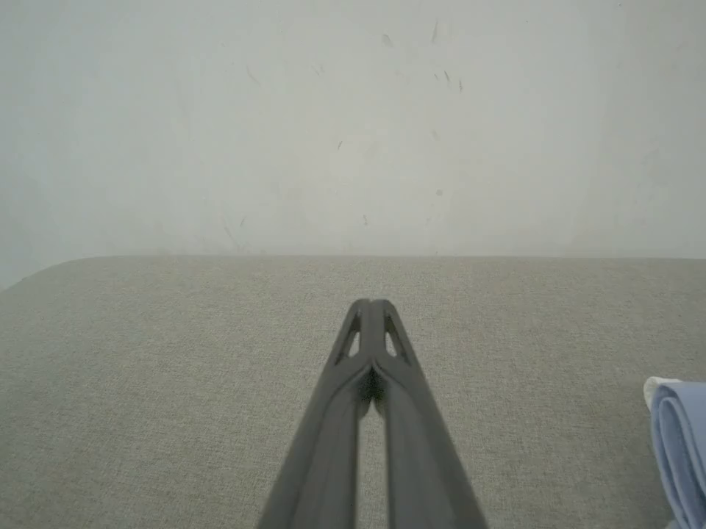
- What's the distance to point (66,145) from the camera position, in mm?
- Around 682 mm.
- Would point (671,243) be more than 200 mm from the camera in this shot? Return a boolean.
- true
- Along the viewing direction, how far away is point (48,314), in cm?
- Estimated at 42.9 cm.
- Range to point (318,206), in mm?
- Approximately 644 mm.
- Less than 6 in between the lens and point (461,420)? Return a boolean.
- false
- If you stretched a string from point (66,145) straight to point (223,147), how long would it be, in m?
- Best guess: 0.318 m.
